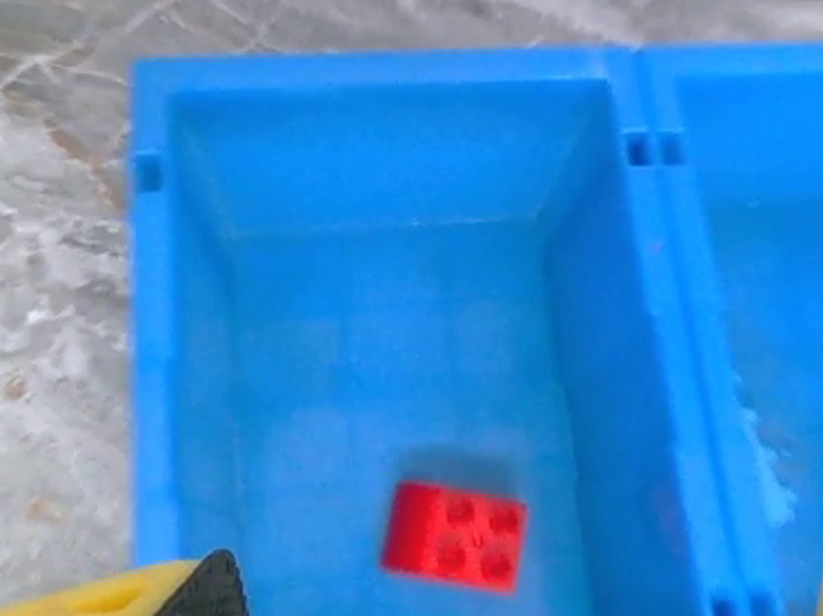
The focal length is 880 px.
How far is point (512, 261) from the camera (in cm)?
36.4
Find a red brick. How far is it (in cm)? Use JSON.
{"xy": [454, 534], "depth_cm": 30.7}
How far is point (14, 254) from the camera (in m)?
0.337
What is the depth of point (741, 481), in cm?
23.9
